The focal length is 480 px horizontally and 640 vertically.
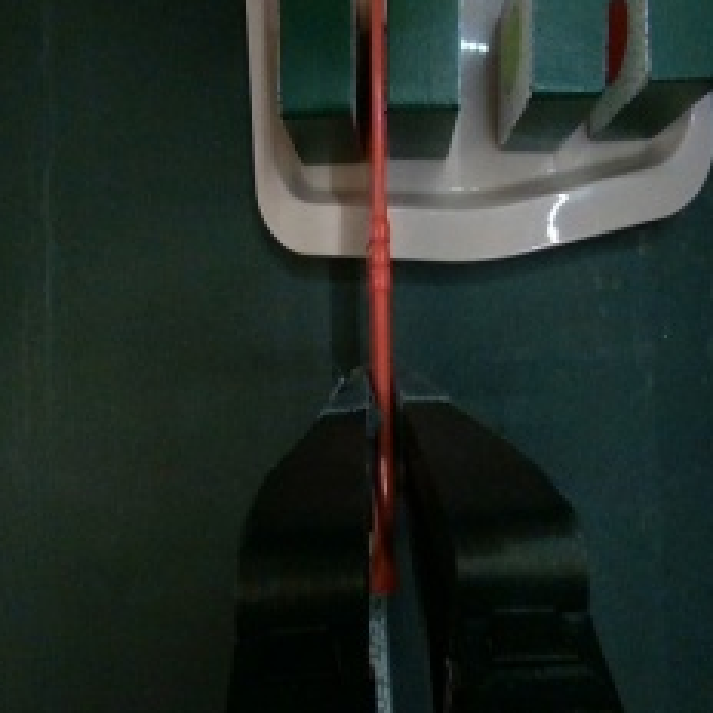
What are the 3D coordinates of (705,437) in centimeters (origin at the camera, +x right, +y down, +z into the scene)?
(12.7, 2.2, 17.4)

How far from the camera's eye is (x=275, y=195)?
175 millimetres

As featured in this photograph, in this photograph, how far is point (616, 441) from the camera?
0.574 feet

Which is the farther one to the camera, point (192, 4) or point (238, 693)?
point (192, 4)

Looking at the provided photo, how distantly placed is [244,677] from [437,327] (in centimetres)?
12.7

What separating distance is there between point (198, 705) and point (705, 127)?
240 mm

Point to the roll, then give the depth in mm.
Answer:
(425,44), 137 mm

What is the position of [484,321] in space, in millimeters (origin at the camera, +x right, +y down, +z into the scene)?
(47, -10, 179)

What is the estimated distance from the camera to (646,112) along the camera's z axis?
0.513 ft

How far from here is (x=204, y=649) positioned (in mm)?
179

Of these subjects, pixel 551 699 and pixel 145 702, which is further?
pixel 145 702

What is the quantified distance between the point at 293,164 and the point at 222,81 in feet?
0.133

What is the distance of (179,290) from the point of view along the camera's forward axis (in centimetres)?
18.4

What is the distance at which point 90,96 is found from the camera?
189 mm

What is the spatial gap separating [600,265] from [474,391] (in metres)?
0.059

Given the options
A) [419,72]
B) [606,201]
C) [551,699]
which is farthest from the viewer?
[606,201]

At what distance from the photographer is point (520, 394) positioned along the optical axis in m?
0.177

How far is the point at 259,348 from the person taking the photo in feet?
0.598

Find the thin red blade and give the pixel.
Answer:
(379, 244)
